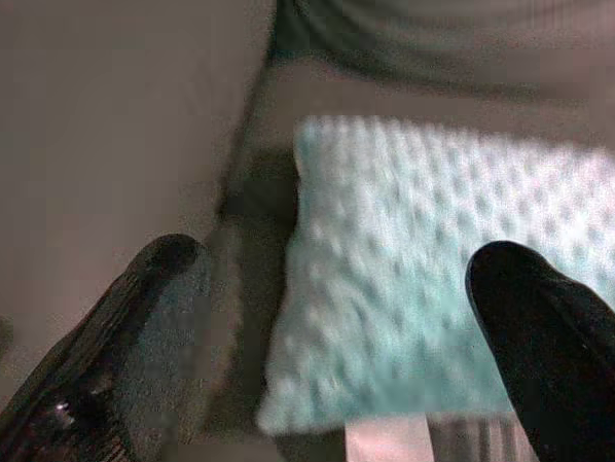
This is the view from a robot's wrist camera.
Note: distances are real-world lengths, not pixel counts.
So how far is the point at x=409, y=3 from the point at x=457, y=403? approximately 420mm
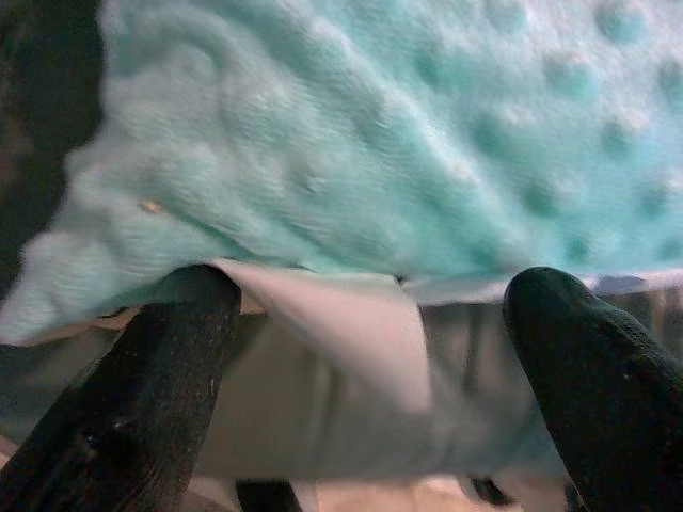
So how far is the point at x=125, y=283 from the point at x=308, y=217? approximately 40mm
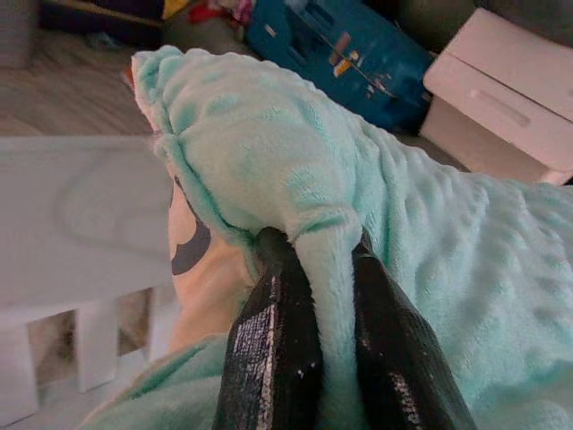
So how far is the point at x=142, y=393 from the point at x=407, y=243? approximately 86mm
